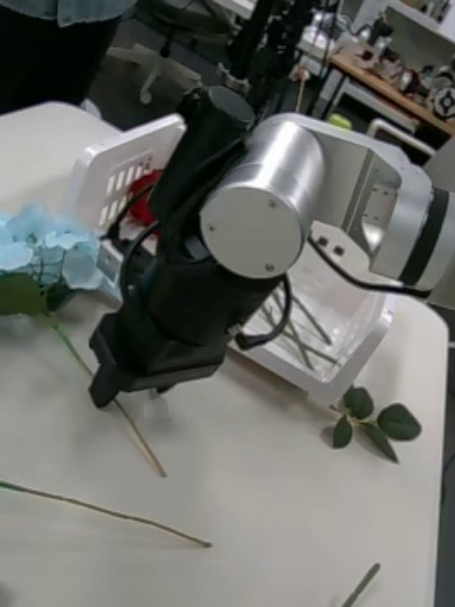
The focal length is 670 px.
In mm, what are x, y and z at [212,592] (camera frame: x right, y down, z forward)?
(-12, 216, 473)

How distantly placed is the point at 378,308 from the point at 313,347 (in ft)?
0.333

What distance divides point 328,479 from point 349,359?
0.127 metres

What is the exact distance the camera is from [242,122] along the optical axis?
0.427 metres

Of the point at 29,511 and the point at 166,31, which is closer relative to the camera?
the point at 29,511

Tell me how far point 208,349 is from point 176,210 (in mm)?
116

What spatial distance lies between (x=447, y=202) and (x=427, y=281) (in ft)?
0.171

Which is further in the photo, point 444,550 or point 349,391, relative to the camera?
point 444,550

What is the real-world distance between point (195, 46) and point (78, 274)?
401.2 cm

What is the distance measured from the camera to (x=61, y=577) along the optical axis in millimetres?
437

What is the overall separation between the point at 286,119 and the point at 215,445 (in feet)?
0.974

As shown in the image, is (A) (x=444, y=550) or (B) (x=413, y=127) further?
(B) (x=413, y=127)

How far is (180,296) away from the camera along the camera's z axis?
0.471m

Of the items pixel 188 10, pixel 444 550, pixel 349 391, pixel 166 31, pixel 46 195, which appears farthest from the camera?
pixel 166 31

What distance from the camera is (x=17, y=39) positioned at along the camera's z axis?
4.437 ft

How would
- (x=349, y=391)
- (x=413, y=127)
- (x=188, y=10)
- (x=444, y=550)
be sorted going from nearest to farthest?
(x=349, y=391)
(x=444, y=550)
(x=413, y=127)
(x=188, y=10)

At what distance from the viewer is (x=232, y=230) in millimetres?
418

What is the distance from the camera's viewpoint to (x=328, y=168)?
0.464 metres

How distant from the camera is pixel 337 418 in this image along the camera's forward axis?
72.1 centimetres

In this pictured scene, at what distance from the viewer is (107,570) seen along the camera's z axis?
1.488 feet

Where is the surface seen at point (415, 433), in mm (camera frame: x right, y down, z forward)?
(219, 152, 755)

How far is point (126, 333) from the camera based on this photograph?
517mm

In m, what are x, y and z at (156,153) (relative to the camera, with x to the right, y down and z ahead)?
(-0.089, -0.188, 0.874)
